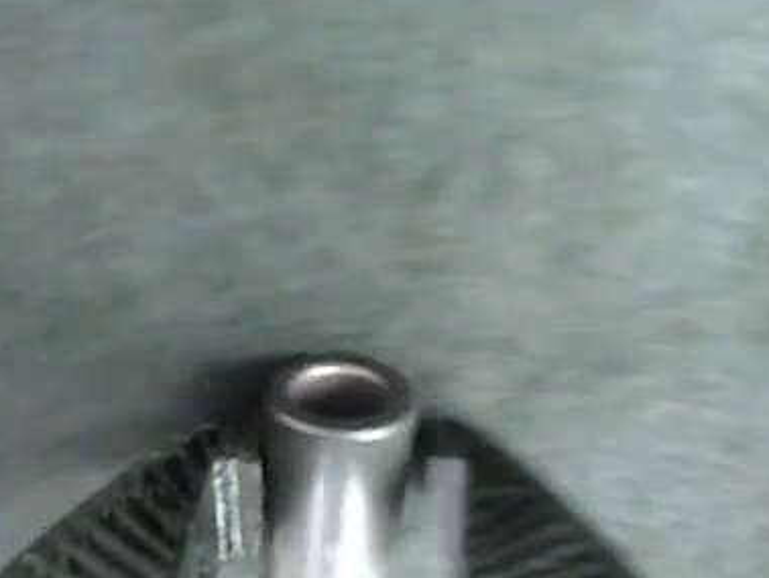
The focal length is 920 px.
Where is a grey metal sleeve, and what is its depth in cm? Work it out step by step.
Pixel: (332, 505)
Edges: (266, 502), (400, 509)
Span in the image = sqrt((400 - 266)^2 + (509 - 502)^2) = 134 px
Actual span: about 1.8 cm
Depth = focal length * actual span / span in the image = 920 * 1.8 / 134 = 12.4 cm
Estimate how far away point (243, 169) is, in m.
0.117
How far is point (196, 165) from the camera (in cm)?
11.7
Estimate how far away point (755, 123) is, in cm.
11.6
